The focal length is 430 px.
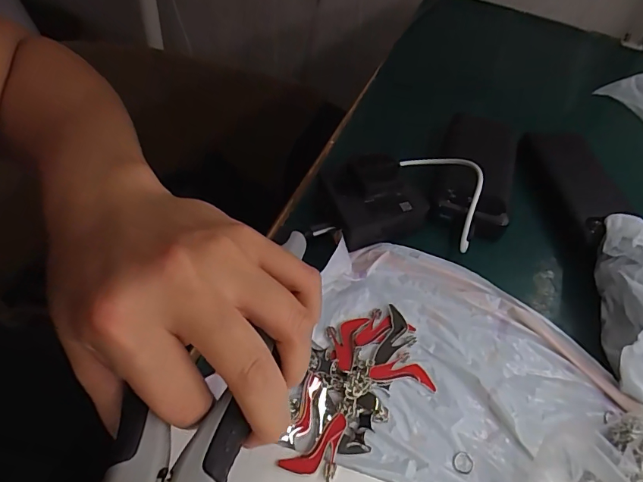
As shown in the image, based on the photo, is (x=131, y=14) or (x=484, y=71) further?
(x=131, y=14)

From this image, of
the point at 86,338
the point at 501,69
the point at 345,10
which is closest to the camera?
the point at 86,338

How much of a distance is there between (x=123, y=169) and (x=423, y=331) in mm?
226

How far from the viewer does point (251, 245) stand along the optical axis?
18.1 centimetres

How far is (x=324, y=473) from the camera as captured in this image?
253 mm

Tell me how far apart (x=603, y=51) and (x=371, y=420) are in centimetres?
75.6

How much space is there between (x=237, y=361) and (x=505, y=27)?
77.8cm

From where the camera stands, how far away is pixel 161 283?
0.15 meters

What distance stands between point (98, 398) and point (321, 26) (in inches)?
41.16

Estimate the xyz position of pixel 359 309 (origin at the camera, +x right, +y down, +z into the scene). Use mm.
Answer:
(29, 52, 326)

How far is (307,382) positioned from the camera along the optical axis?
0.941 feet

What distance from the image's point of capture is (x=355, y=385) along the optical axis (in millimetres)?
285

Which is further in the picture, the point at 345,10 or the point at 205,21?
the point at 205,21

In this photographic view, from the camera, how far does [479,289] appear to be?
0.33 m

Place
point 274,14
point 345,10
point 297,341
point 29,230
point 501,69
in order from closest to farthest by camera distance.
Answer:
point 297,341
point 29,230
point 501,69
point 345,10
point 274,14

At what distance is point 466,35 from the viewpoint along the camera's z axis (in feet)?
2.39

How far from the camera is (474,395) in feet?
0.95

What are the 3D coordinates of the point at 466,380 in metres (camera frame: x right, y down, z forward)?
(0.101, 0.097, 0.293)

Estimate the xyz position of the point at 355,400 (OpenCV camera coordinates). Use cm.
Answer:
(2.3, 10.4, 28.1)

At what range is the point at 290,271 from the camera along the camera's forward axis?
18.7 cm

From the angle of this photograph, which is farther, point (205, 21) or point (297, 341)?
point (205, 21)

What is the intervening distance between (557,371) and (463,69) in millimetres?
666

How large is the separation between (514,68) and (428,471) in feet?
2.46
